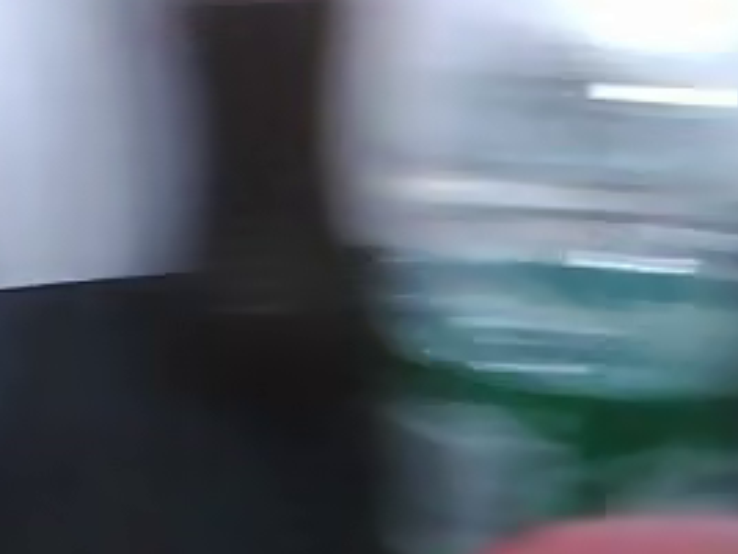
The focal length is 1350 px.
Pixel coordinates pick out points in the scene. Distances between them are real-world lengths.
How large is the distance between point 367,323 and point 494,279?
129mm

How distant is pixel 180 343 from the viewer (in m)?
0.377

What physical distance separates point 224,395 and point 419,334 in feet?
0.418

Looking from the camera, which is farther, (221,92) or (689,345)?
(221,92)

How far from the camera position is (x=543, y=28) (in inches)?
8.05

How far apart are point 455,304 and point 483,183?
0.071ft

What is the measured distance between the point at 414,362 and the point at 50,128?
0.203 meters

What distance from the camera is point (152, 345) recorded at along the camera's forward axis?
37.5 centimetres

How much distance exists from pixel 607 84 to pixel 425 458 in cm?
7.7

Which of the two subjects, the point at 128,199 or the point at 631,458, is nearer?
the point at 631,458

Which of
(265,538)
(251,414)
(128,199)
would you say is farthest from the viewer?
(128,199)

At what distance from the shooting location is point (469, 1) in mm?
417

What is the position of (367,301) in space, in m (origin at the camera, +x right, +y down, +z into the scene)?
(0.000, 0.006, 0.338)

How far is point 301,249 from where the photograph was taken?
332 millimetres

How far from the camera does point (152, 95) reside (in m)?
0.405

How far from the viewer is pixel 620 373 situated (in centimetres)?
20.6

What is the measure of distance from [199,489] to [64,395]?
0.059 m

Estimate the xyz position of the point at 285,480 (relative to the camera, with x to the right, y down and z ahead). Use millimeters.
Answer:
(-20, 48, 315)

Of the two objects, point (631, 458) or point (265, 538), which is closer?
point (631, 458)

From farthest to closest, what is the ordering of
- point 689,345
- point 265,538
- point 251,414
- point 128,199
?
point 128,199
point 251,414
point 265,538
point 689,345

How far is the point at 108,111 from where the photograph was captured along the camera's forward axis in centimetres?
40.4

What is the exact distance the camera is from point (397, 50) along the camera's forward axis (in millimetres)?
332

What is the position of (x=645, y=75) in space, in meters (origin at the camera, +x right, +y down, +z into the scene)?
(0.040, -0.029, 0.198)
